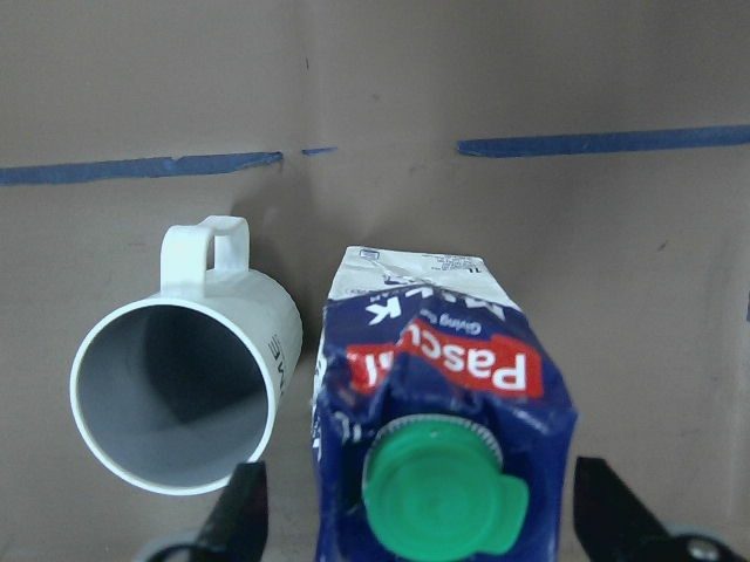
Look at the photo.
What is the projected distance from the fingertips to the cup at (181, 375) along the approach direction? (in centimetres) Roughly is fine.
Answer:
13 centimetres
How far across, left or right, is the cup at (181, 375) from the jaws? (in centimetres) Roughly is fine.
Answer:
12 centimetres left
